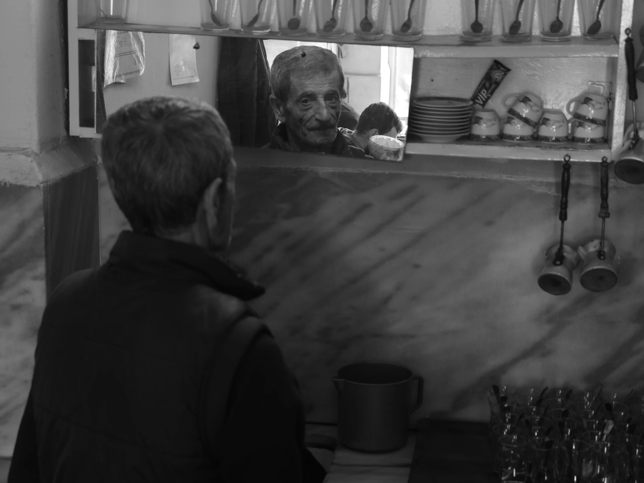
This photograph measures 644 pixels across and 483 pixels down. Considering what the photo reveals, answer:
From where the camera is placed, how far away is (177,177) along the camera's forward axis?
1.02m

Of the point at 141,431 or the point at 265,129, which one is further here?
the point at 265,129

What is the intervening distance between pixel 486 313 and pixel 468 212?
10.8 inches

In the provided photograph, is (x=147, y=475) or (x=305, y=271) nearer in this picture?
(x=147, y=475)

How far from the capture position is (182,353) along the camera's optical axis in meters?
0.99

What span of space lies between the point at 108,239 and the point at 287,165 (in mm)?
544

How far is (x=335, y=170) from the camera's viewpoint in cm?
209

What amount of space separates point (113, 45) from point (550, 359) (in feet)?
4.48

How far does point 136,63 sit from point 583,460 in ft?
4.64

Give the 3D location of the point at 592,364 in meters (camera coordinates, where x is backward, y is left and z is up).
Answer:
(-2.06, -0.70, -0.32)

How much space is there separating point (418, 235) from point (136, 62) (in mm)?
842

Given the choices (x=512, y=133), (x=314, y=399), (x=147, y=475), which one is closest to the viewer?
(x=147, y=475)

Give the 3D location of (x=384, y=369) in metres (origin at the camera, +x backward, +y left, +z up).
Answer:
(-2.10, -0.17, -0.34)

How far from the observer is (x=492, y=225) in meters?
2.04

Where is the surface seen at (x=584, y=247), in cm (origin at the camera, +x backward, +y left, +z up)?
(-196, -65, -2)

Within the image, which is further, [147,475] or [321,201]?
[321,201]

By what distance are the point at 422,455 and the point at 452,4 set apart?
1104 mm

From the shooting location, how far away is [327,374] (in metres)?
2.19

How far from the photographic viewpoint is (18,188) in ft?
6.05

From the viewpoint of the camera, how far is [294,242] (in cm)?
214

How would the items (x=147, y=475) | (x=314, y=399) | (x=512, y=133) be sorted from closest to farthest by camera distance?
1. (x=147, y=475)
2. (x=512, y=133)
3. (x=314, y=399)

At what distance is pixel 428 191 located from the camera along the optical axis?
205cm

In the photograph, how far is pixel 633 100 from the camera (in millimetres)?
1743
